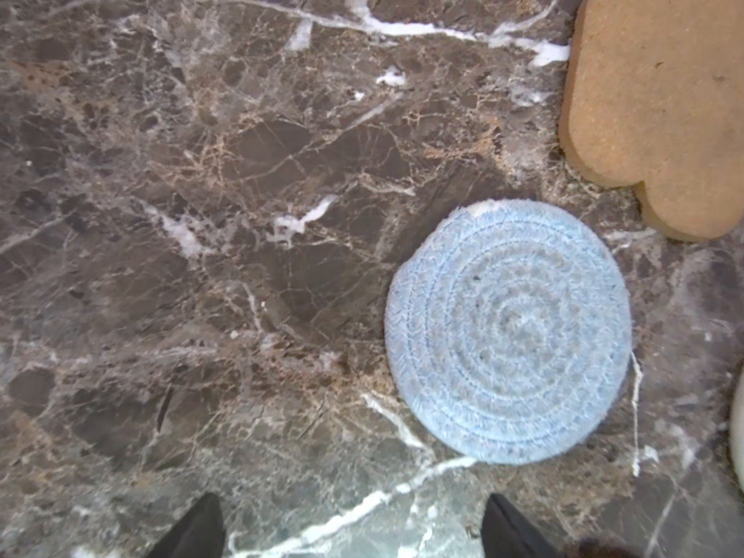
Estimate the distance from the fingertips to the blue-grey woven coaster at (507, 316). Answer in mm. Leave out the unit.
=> 100
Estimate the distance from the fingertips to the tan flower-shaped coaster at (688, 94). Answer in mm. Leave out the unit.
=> 221
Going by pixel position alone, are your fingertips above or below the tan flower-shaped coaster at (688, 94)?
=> below
